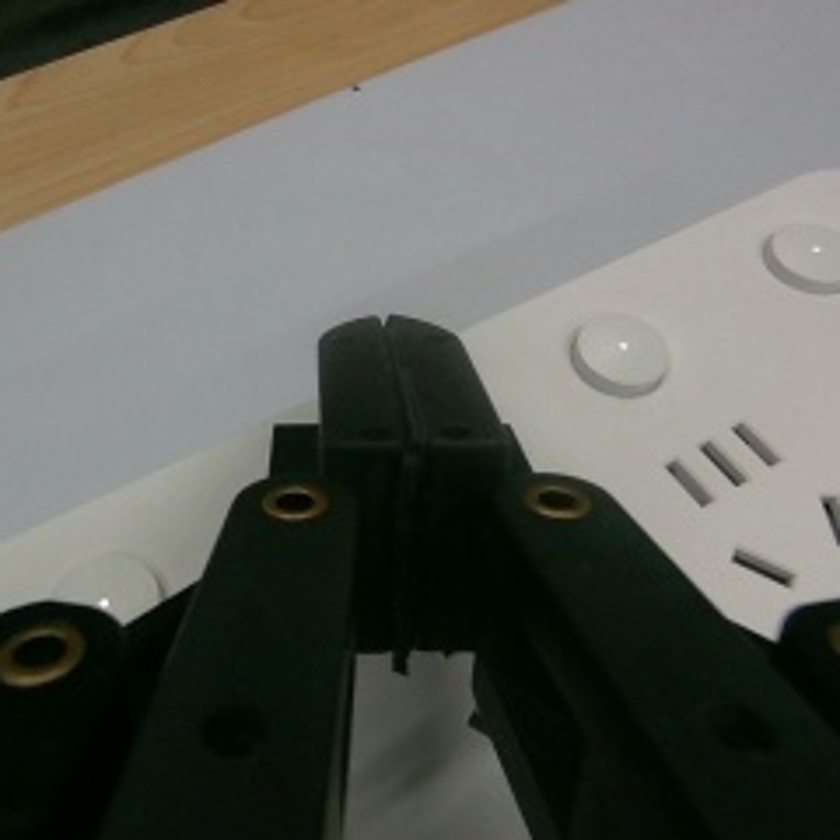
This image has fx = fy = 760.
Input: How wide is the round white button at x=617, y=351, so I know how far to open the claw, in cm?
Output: Roughly 1.5 centimeters
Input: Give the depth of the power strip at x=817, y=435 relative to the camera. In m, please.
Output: Roughly 0.111 meters
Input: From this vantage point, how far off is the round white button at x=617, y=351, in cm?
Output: Roughly 11.8 centimeters
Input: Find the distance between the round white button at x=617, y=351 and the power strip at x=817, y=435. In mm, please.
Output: Roughly 31 millimeters
